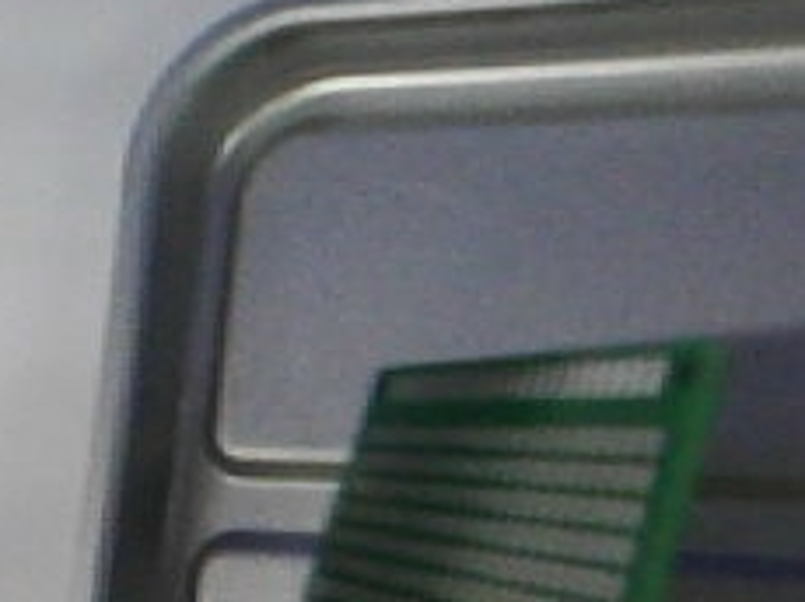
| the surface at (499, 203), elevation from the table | 0 centimeters |
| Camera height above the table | 16 centimeters |
